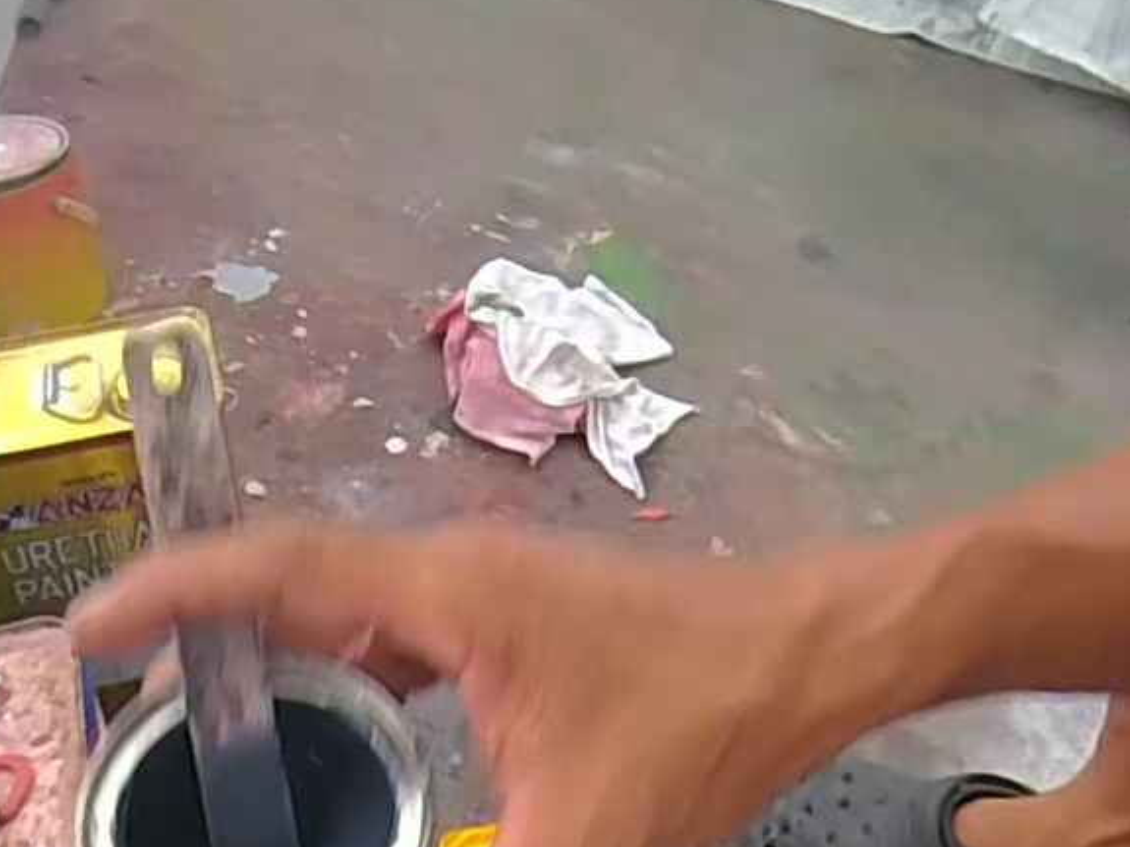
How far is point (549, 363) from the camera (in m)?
0.948
